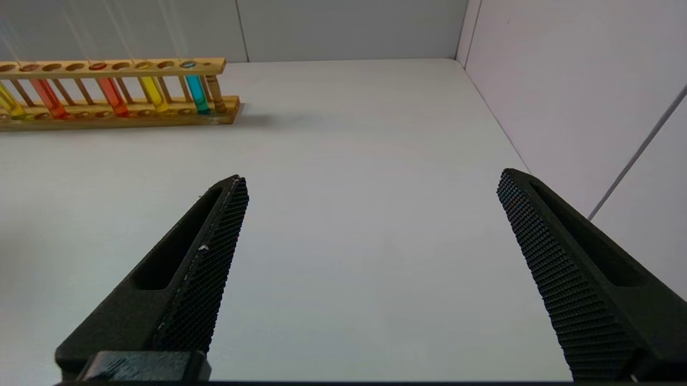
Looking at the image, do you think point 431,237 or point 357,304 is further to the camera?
point 431,237

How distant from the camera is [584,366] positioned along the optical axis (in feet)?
0.262

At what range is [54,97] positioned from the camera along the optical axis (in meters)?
0.495

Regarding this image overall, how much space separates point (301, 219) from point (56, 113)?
414 millimetres

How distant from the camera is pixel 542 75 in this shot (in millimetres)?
430

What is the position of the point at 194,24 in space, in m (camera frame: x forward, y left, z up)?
(0.657, 0.288, 0.328)

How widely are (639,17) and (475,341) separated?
0.305m

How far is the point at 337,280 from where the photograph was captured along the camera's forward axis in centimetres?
30.2

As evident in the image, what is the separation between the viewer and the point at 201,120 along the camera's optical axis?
519mm

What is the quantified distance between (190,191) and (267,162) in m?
0.100

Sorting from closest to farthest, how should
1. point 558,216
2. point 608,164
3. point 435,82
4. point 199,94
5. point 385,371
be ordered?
point 558,216 → point 385,371 → point 608,164 → point 199,94 → point 435,82

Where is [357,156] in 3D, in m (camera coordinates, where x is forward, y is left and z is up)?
(0.464, -0.014, 0.055)

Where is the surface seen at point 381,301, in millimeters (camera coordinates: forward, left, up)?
(287, -29, -85)

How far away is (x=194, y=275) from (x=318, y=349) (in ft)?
0.622

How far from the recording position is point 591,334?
79 mm

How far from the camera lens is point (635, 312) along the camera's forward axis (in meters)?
0.071

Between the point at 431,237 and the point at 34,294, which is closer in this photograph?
the point at 34,294

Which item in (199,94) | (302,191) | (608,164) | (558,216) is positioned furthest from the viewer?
(199,94)

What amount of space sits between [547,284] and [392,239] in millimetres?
250

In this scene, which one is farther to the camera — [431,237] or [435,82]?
[435,82]

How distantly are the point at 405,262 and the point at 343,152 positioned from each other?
19.9 cm

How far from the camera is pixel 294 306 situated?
0.901ft

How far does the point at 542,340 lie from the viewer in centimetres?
26.8
